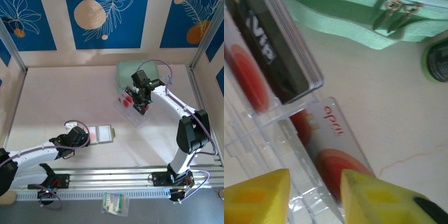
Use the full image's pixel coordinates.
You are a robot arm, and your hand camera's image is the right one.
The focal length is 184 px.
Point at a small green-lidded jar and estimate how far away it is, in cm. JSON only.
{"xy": [447, 60], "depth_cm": 18.4}
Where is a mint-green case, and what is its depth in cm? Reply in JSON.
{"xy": [351, 18], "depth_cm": 15.7}
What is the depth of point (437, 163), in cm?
23.0
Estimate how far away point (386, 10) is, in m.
0.145
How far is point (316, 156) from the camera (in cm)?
13.0
